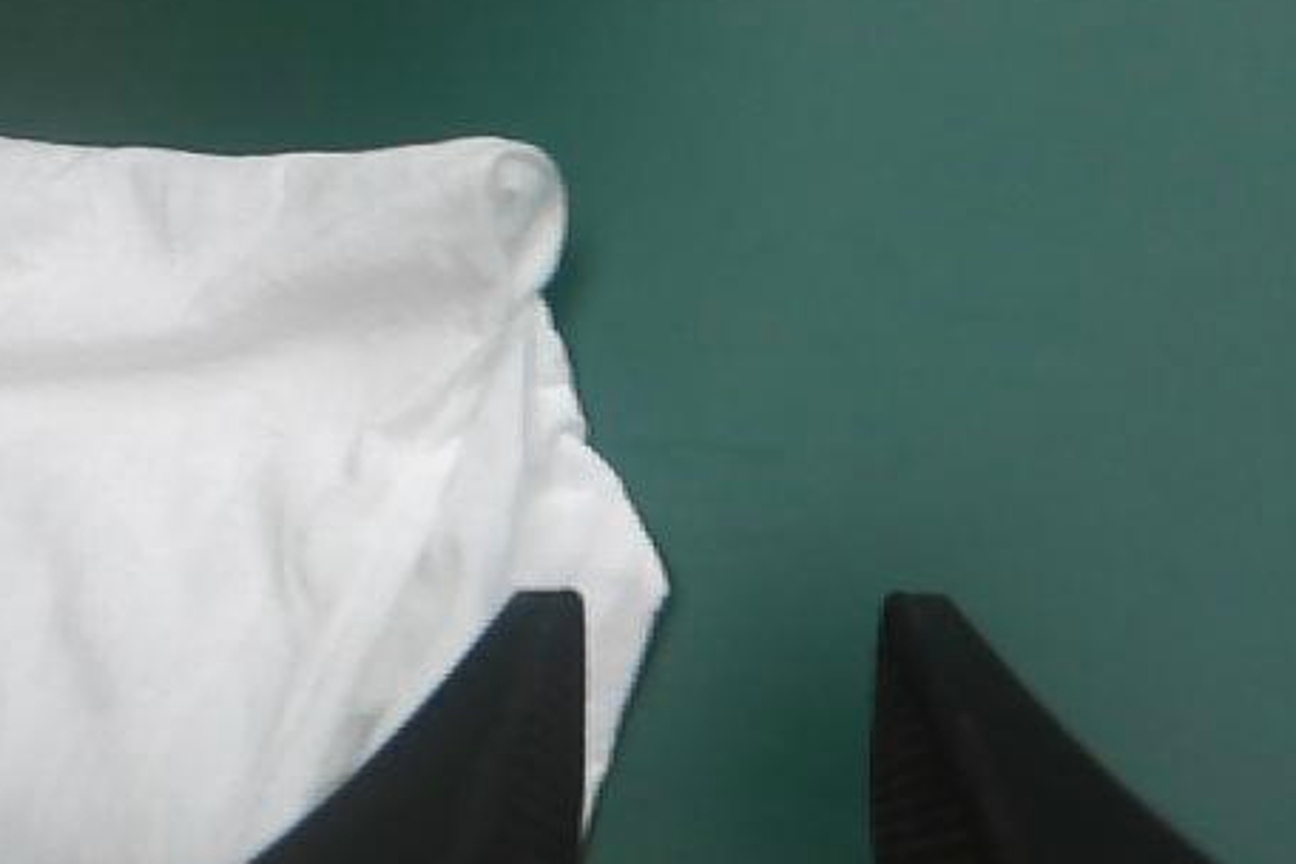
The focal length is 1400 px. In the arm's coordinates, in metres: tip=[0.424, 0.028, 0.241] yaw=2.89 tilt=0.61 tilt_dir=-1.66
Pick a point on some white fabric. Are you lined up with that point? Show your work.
White fabric: at (194, 447)
Going straight down, the gripper lands at: (801, 678)
Gap right in the picture: about -0.128 m
Gap up in the picture: about 0.045 m
Picture right, in the arm's axes = (cos(yaw), sin(yaw)) = (cos(2.89), sin(2.89)) = (-0.969, 0.249)
Picture up, in the arm's axes = (-sin(yaw), cos(yaw)) = (-0.249, -0.969)
Move = gap right * picture right + gap up * picture up = -0.128 * (-0.969, 0.249) + 0.045 * (-0.249, -0.969) = (0.113, -0.075) m
Goal = tip + move = (0.424, 0.028) + (0.113, -0.075) = (0.537, -0.047) m
Distance to move = sqrt(0.113^2 + (-0.075)^2) = 0.136 m
Lined up (within 0.02 m)? 0.136 >= 0.02, so no
